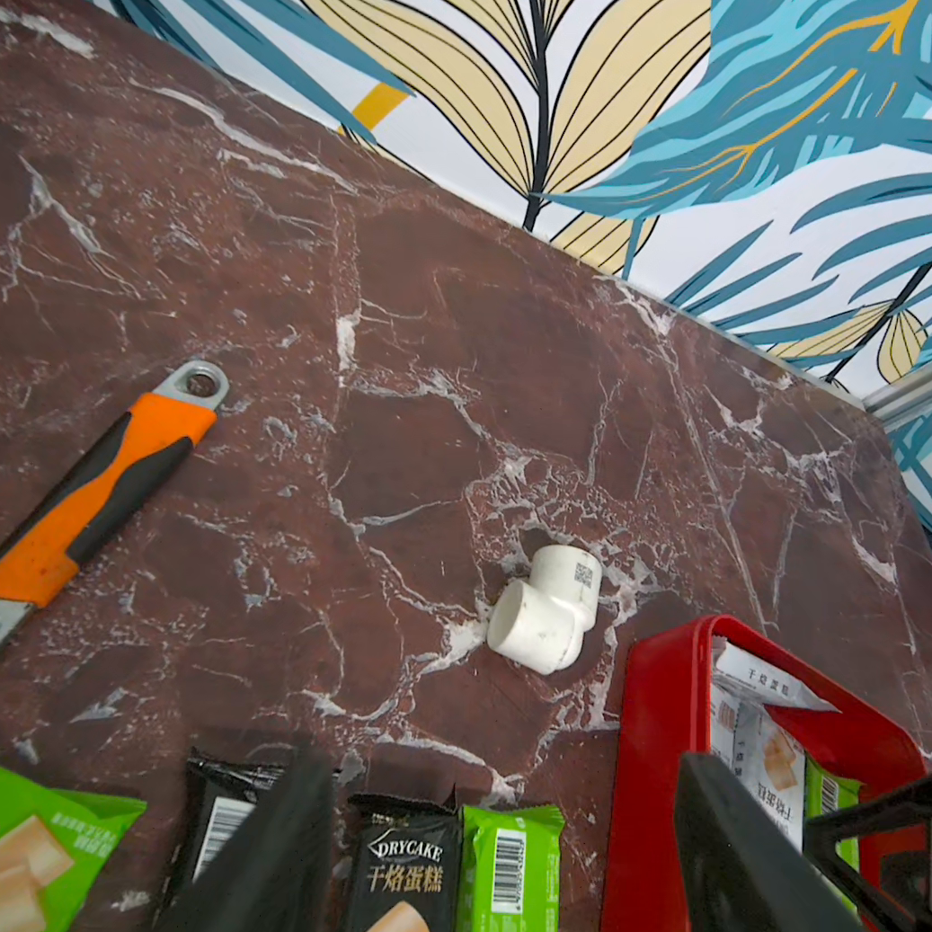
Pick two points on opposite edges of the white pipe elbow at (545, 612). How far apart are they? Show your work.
True span ~ 6.2 cm
Edge pixels: (520, 664), (577, 547)
Span in pixels = sqrt((577 - 520)**2 + (664 - 547)**2) = 130 px
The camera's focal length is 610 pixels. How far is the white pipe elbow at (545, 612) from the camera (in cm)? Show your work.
Depth = focal length * true span / span in pixels = 610 * 6.2 / 130 = 29.1 cm
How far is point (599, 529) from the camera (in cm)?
38.3
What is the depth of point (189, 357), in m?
0.285
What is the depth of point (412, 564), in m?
0.300
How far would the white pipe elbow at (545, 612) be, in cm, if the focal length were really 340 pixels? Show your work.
Depth = focal length * true span / span in pixels = 340 * 6.2 / 130 = 16.2 cm
